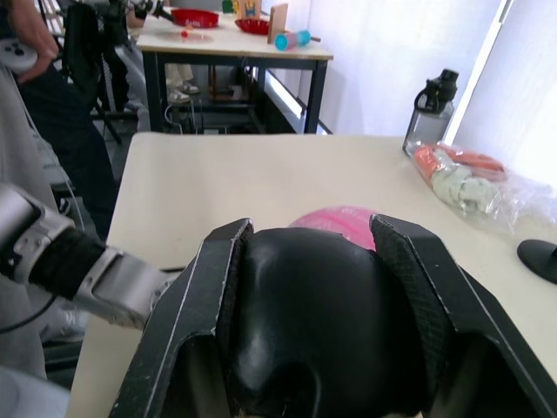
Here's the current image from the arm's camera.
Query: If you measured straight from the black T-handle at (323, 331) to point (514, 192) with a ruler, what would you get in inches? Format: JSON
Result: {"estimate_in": 26.5}
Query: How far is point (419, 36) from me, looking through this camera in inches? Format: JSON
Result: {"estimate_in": 42.2}
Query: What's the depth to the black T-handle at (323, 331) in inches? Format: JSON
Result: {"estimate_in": 2.5}
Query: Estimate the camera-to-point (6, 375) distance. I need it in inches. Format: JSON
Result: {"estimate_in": 15.3}
